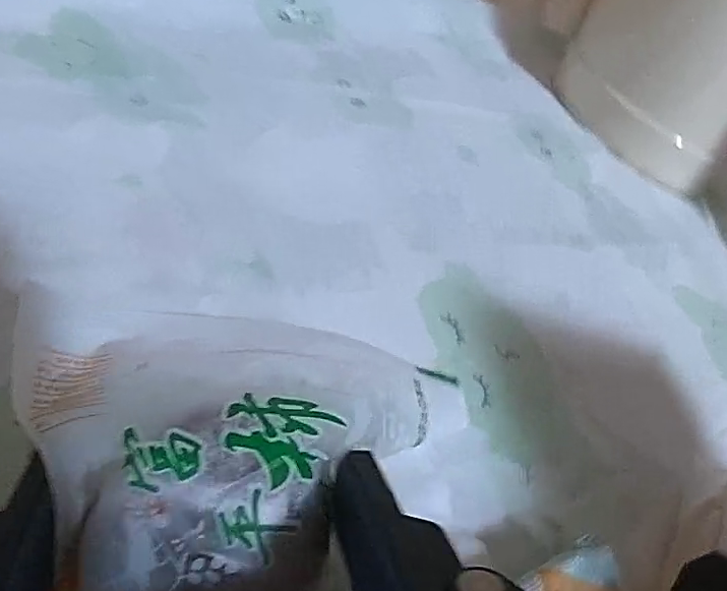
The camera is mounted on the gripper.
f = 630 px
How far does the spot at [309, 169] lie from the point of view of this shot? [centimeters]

21.5 centimeters.

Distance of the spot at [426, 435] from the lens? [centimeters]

15.6 centimeters.

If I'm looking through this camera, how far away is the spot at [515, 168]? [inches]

10.8 inches.

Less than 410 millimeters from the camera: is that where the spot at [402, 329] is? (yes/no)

Yes.

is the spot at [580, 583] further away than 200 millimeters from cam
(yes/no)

No.

